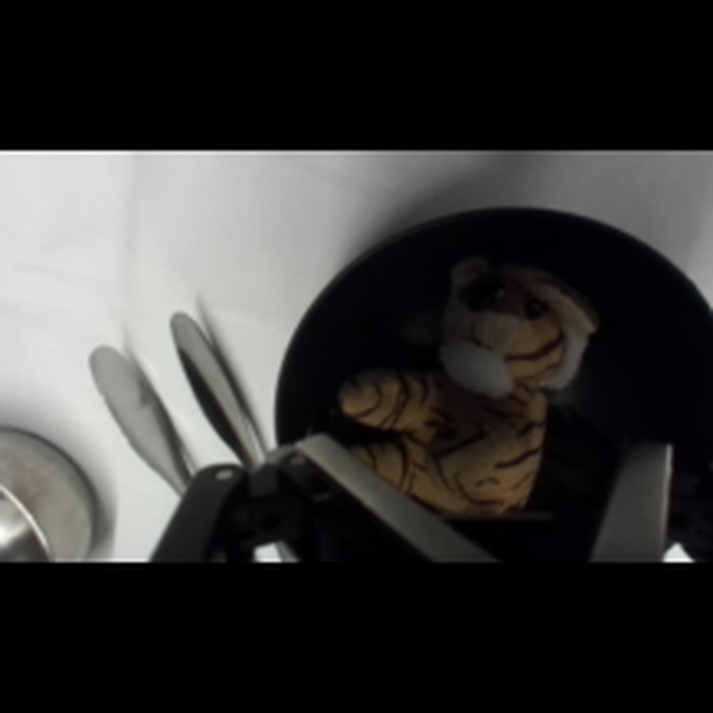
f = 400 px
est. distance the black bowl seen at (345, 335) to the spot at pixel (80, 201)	16.0 centimetres
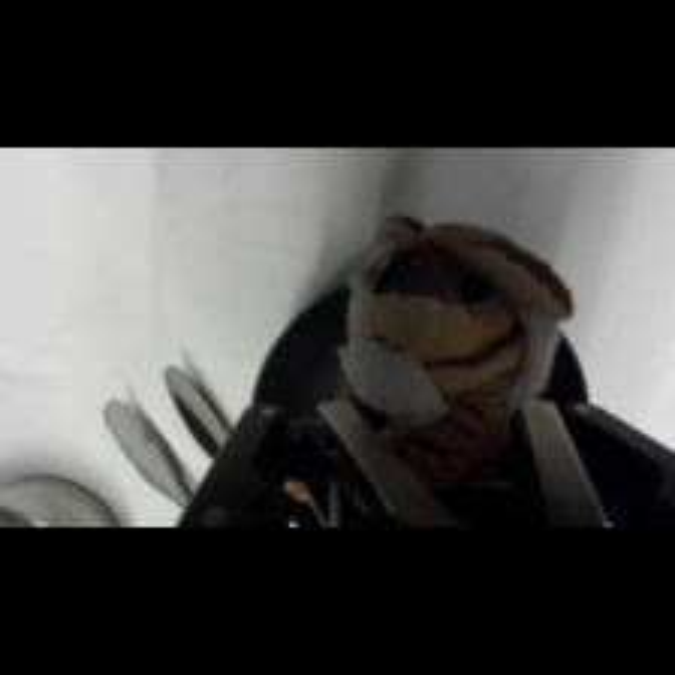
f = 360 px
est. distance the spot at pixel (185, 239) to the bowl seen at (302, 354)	10.8 centimetres
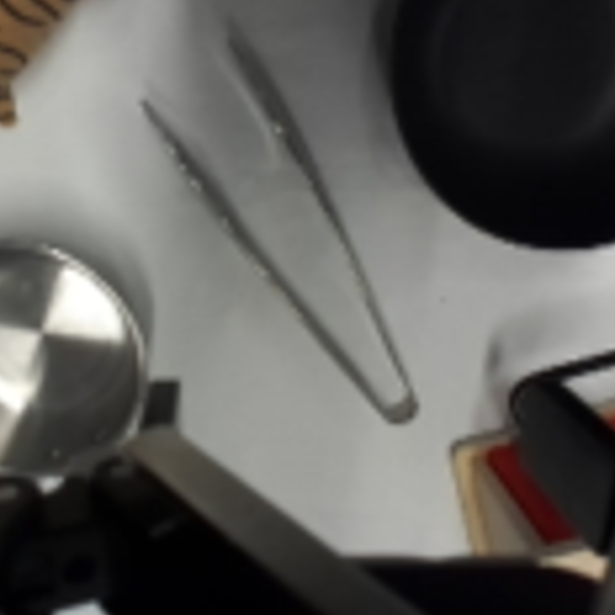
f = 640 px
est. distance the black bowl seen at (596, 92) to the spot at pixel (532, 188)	6.0 centimetres
